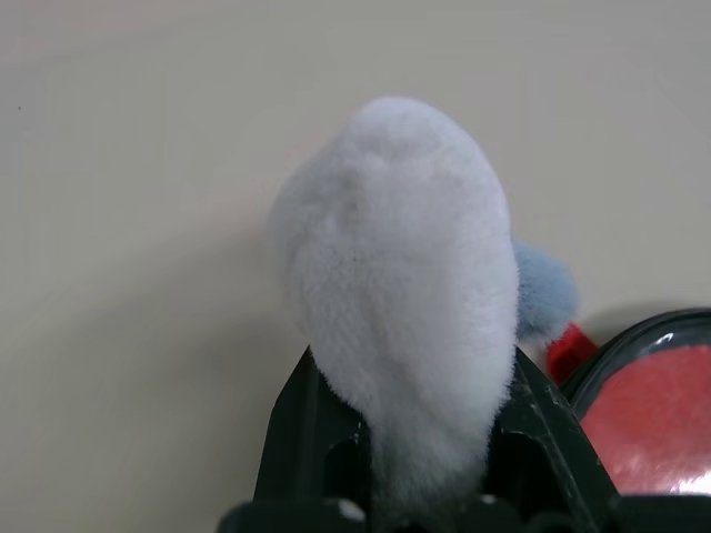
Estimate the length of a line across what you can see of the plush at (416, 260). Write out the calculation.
True size ≈ 5.8 cm
Edge pixels: (360, 110), (487, 446)
Size in pixels = sqrt((487 - 360)^2 + (446 - 110)^2) = 359 px
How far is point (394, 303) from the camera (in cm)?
6.1
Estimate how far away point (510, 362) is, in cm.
6.4
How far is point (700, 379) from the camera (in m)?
0.170
